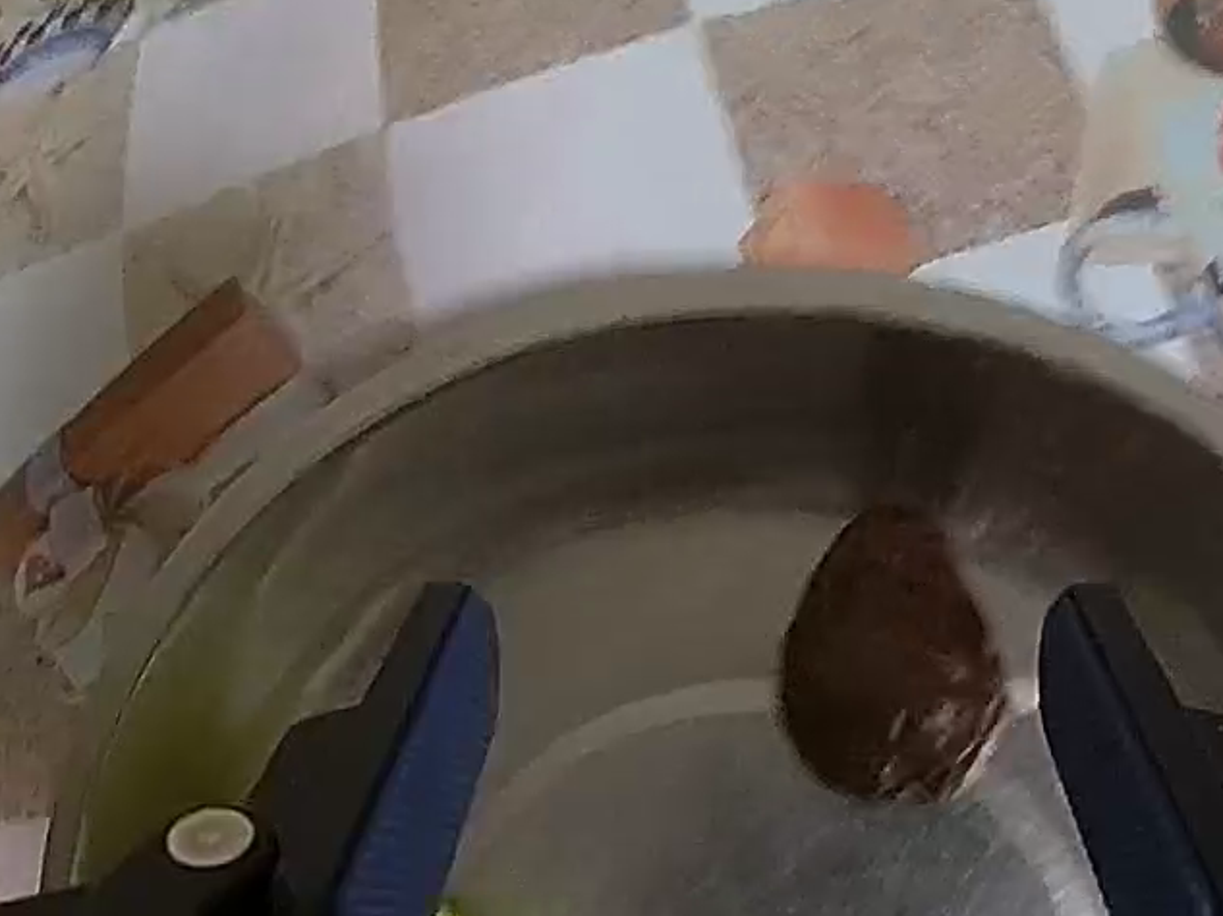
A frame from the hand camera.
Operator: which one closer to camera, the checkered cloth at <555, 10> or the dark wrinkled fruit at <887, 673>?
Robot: dark wrinkled fruit
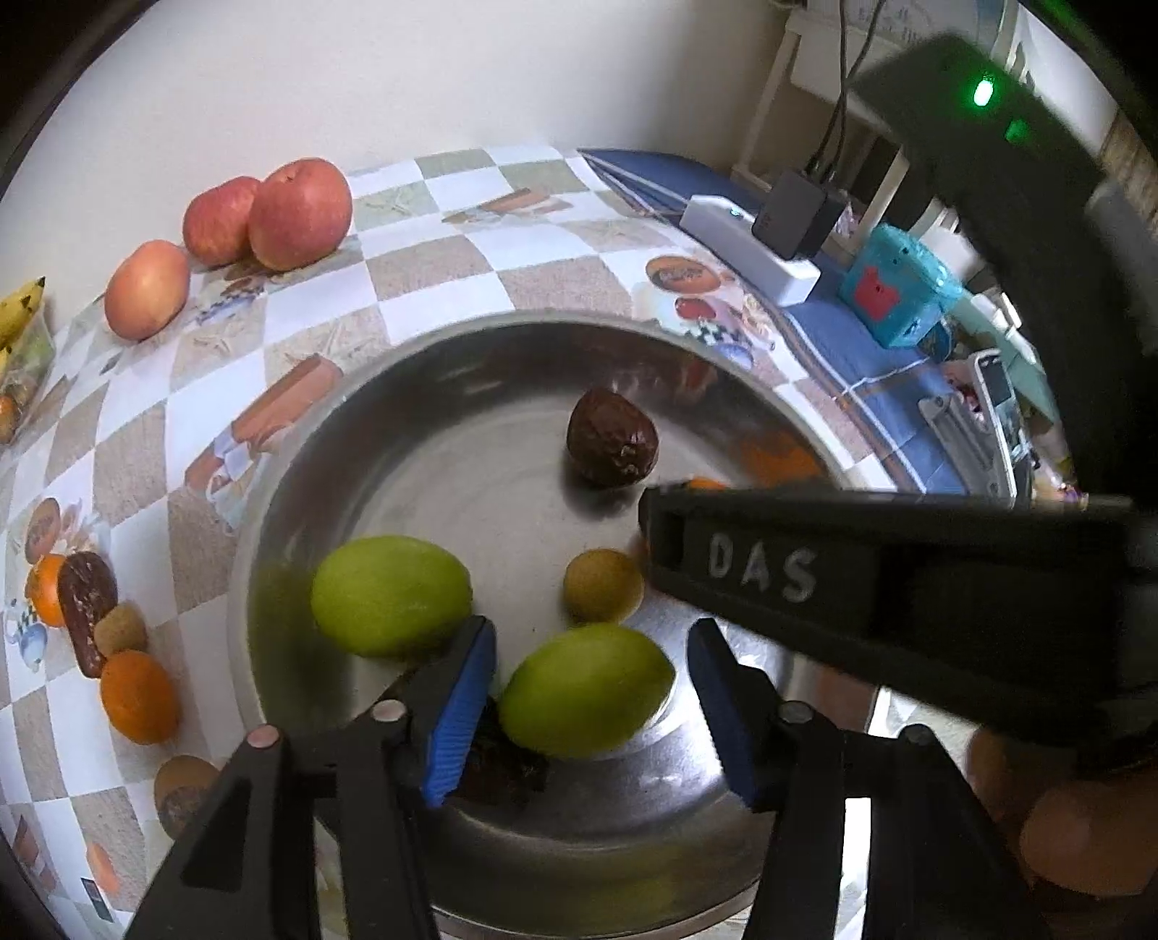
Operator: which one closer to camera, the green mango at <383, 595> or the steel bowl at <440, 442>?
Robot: green mango
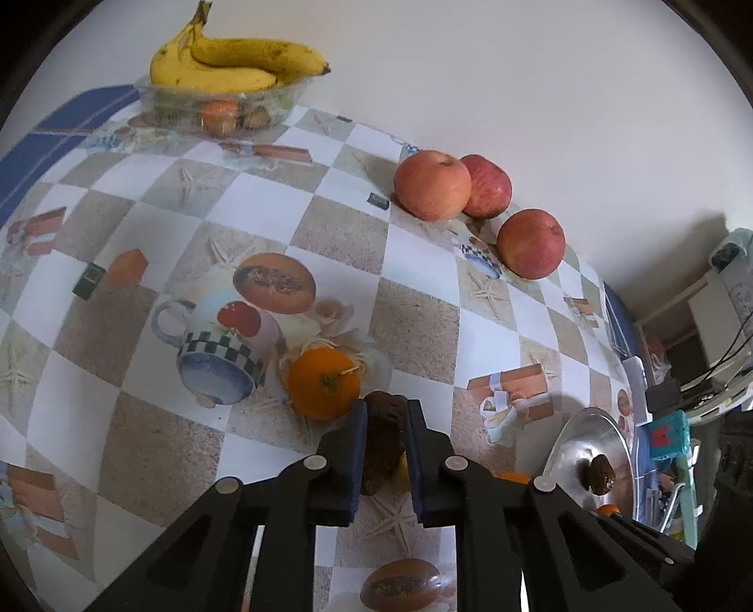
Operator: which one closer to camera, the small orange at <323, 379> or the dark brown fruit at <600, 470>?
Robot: small orange
